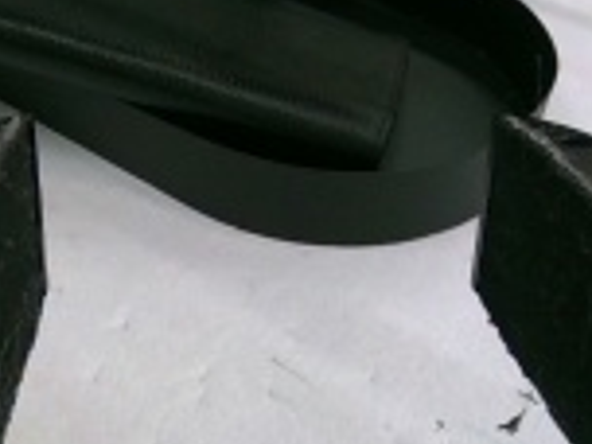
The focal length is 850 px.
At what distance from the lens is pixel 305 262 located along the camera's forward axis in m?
0.26

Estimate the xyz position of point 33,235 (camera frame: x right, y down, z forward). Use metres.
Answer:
(-0.035, 0.002, 0.110)

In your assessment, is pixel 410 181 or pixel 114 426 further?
pixel 410 181

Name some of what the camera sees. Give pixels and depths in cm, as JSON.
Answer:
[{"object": "tray", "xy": [457, 177], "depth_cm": 25.6}, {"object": "grainy leather-like wallet", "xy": [149, 25], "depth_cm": 27.8}]

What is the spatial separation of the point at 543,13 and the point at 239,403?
248 millimetres

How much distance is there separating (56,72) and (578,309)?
0.659 ft

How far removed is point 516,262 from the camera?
0.349 feet

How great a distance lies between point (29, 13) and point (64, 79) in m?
0.03

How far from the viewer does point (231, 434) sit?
8.30 inches

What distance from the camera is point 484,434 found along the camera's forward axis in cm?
21.9

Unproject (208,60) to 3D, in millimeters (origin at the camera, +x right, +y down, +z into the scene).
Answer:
(-28, -50, 262)

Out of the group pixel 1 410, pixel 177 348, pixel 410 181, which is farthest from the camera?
pixel 410 181

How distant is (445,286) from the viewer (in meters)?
0.26

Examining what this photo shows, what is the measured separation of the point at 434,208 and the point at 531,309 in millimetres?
160

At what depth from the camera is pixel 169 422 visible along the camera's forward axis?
0.21 meters

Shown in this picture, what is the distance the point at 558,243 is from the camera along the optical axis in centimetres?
9.6

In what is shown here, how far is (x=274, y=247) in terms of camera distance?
0.858 feet

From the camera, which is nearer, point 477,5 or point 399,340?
point 399,340
